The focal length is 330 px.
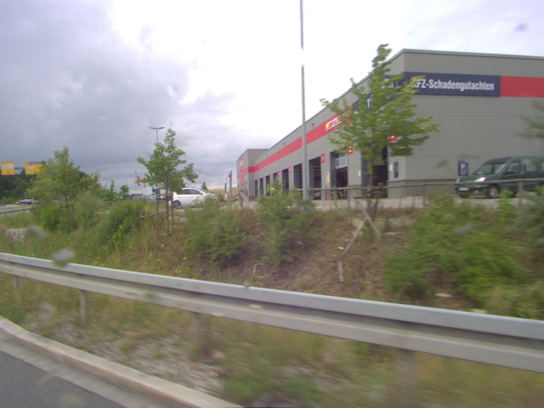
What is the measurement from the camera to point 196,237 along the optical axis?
1139 centimetres

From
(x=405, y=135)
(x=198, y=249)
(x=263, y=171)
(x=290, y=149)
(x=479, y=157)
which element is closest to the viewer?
(x=405, y=135)

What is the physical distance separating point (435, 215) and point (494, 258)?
1947mm

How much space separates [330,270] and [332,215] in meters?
2.63

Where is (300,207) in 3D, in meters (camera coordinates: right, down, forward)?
(0.93, 0.13, 10.90)

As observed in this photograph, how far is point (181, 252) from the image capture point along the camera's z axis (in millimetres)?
13139

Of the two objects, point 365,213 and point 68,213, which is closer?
point 365,213

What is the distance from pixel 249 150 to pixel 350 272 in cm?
5338

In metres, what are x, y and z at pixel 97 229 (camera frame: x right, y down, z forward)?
(-8.73, 1.21, 16.38)

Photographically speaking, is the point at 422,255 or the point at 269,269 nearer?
the point at 422,255

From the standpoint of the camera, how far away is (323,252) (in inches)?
399

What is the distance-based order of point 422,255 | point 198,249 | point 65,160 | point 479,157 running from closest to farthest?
point 422,255, point 198,249, point 479,157, point 65,160

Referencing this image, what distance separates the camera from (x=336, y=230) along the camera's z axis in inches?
427

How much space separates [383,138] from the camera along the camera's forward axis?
8988mm

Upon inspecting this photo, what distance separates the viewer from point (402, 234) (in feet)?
31.8

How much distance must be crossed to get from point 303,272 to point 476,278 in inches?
172

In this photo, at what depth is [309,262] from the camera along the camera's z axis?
392 inches

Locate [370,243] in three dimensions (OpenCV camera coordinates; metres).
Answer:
(2.75, 1.06, 9.45)

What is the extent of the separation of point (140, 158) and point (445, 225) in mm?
11244

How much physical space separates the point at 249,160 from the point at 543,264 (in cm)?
5474

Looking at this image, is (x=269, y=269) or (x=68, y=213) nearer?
(x=269, y=269)

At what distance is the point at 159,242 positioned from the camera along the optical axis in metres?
13.8

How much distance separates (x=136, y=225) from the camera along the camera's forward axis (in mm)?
15552
